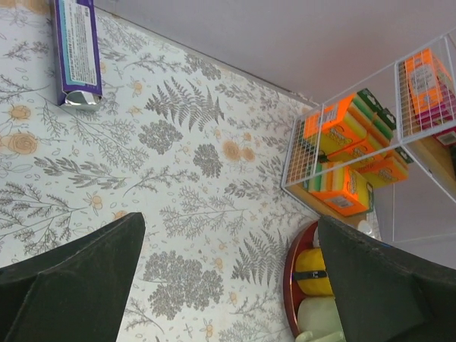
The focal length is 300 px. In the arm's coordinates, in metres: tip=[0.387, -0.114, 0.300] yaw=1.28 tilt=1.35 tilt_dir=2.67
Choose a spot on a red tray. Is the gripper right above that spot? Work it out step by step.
Red tray: at (294, 296)
Going straight down, the gripper lands at: (84, 272)
Offset right in the image: about 0.359 m
Offset up in the image: about -0.014 m
Image right, in the arm's axes = (cos(yaw), sin(yaw)) = (cos(1.28), sin(1.28)) = (0.287, 0.958)
Image up, in the arm's axes = (-sin(yaw), cos(yaw)) = (-0.958, 0.287)
Move = offset right * image right + offset up * image up = 0.359 * (0.287, 0.958) + (-0.014) * (-0.958, 0.287) = (0.116, 0.340) m
Target = tip + move = (0.387, -0.114) + (0.116, 0.340) = (0.503, 0.226) m
Length of the move = sqrt(0.116^2 + 0.340^2) = 0.359 m
Lined up (within 0.02 m)? 0.359 >= 0.02, so no
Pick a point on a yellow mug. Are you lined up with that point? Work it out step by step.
Yellow mug: at (310, 276)
Going straight down, the gripper lands at: (84, 272)
Offset right in the image: about 0.343 m
Offset up in the image: about 0.016 m
Image right, in the arm's axes = (cos(yaw), sin(yaw)) = (cos(1.28), sin(1.28)) = (0.287, 0.958)
Image up, in the arm's axes = (-sin(yaw), cos(yaw)) = (-0.958, 0.287)
Move = offset right * image right + offset up * image up = 0.343 * (0.287, 0.958) + 0.016 * (-0.958, 0.287) = (0.083, 0.333) m
Target = tip + move = (0.387, -0.114) + (0.083, 0.333) = (0.470, 0.219) m
Length of the move = sqrt(0.083^2 + 0.333^2) = 0.343 m
Lined up (within 0.02 m)? 0.343 >= 0.02, so no
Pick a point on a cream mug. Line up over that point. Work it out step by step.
Cream mug: at (319, 320)
Going straight down, the gripper lands at: (84, 272)
Offset right in the image: about 0.360 m
Offset up in the image: about -0.053 m
Image right, in the arm's axes = (cos(yaw), sin(yaw)) = (cos(1.28), sin(1.28)) = (0.287, 0.958)
Image up, in the arm's axes = (-sin(yaw), cos(yaw)) = (-0.958, 0.287)
Move = offset right * image right + offset up * image up = 0.360 * (0.287, 0.958) + (-0.053) * (-0.958, 0.287) = (0.154, 0.330) m
Target = tip + move = (0.387, -0.114) + (0.154, 0.330) = (0.541, 0.216) m
Length of the move = sqrt(0.154^2 + 0.330^2) = 0.364 m
Already lined up (within 0.02 m)? 0.364 >= 0.02, so no
